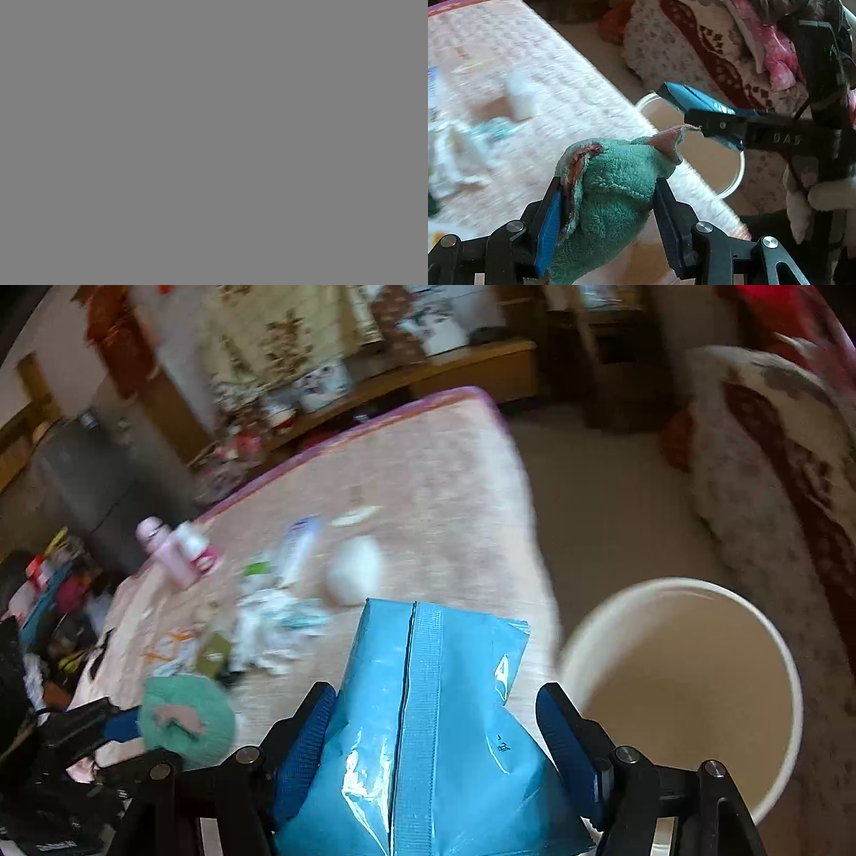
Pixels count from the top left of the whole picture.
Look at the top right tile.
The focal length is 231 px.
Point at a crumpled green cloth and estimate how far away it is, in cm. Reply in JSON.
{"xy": [612, 180], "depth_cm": 10.5}
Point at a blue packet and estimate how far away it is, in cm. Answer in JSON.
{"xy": [695, 101], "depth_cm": 19.1}
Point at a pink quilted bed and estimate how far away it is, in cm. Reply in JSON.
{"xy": [507, 41], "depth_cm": 38.2}
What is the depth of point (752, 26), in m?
0.573
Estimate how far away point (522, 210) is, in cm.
20.5
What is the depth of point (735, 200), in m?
0.748
